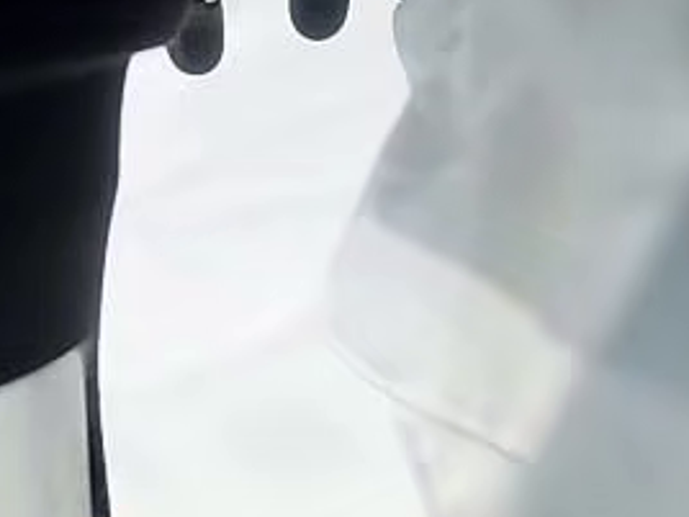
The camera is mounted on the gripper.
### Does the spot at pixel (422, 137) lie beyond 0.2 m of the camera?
No.

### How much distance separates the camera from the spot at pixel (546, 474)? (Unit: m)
The estimated depth of the spot at pixel (546, 474) from the camera is 0.158 m.

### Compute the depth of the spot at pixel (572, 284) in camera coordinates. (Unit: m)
The range from the camera to the spot at pixel (572, 284) is 0.138 m.

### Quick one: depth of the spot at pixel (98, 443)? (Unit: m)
The distance between the camera and the spot at pixel (98, 443) comes out to 0.080 m.

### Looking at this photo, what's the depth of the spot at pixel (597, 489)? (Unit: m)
From the lens, the spot at pixel (597, 489) is about 0.146 m away.

